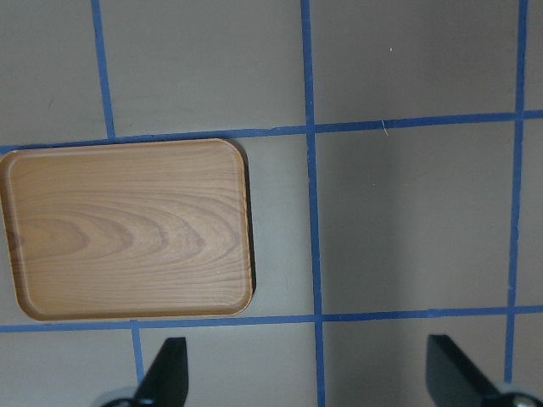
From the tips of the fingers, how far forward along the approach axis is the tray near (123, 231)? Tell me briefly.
Still 34.0cm.
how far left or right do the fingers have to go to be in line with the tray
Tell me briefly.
Roughly 20.7cm left.
